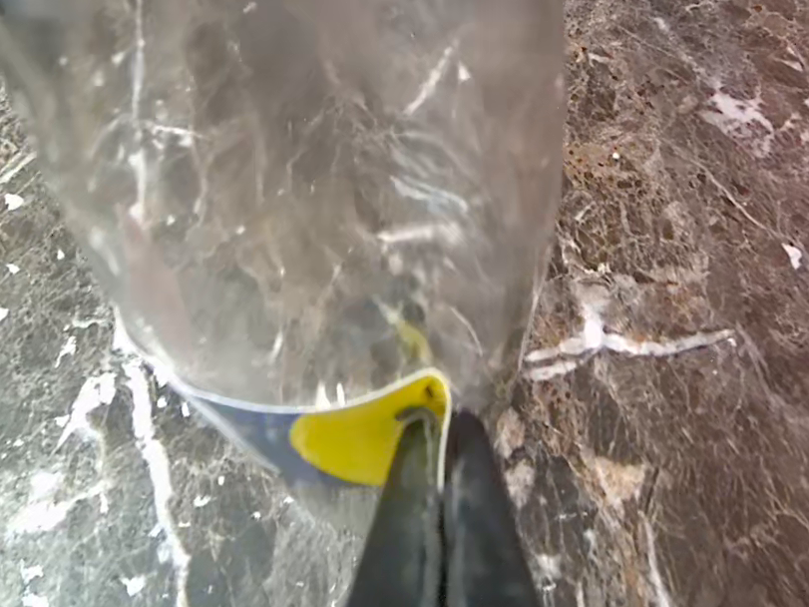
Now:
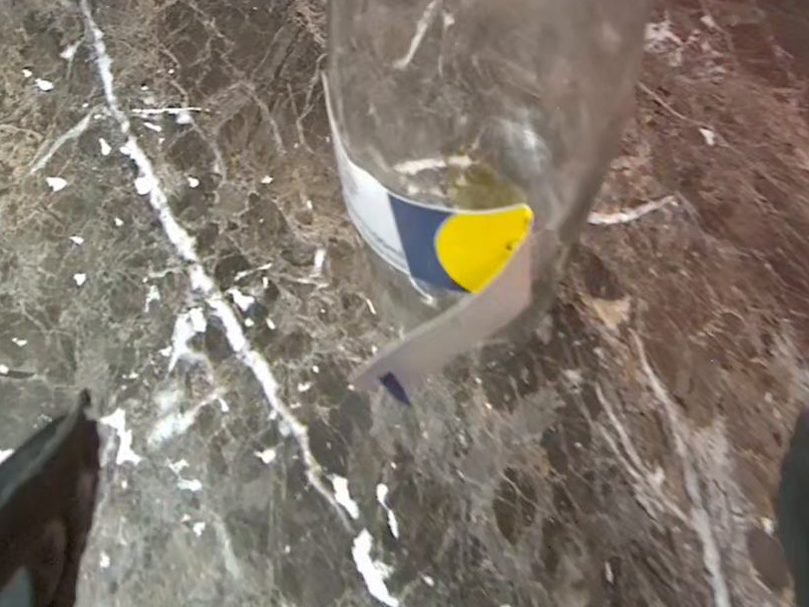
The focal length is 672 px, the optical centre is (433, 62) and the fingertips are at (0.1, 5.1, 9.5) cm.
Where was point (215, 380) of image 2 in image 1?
[104, 470]
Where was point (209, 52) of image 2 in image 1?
[225, 76]
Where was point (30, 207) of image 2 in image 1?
out of view
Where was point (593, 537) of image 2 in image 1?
out of view
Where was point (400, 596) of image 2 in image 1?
out of view
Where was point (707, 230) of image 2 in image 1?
[775, 387]
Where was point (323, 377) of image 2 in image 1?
[227, 494]
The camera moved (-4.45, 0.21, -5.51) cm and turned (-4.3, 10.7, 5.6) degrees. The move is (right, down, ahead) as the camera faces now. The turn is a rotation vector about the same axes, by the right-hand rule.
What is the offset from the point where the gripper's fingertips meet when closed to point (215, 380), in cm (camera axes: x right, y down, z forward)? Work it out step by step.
Match in image 1: (104, 470)
Lens distortion: small
With the camera's turn undone = (104, 470) rotated by (4.3, -10.7, -5.6) degrees = (-4, 482)
Shift in x = -4 - 215 = -219 px
Pixels from centre = -4 - 433 = -437 px
Depth = (focal length * move right - pixels from centre * move ahead) / shift = (672 * (-4.45) - (-437) * (-5.51)) / (-219) = (-2990.4 - 2407.87) / (-219) = -5398.27 / (-219) = 24.6 cm
Right of the camera ≈ -8.0 cm
Down from the camera ≈ 10.9 cm
Offset = (right, down, depth) - fingertips = (-8.0, 10.9, 24.6) - (0.1, 5.1, 9.5) = (-8.1, 5.8, 15.1) cm
Would the fingertips close on that exact spot? no
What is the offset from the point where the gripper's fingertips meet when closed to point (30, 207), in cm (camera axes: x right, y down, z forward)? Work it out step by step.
Match in image 1: out of view, so can't triangulate
Estimated depth ≈ 27.7 cm
Right of the camera ≈ -16.7 cm
Down from the camera ≈ 5.6 cm
Offset = (right, down, depth) - fingertips = (-16.7, 5.6, 27.7) - (0.1, 5.1, 9.5) = (-16.8, 0.5, 18.2) cm
Would the fingertips close on that exact spot? no
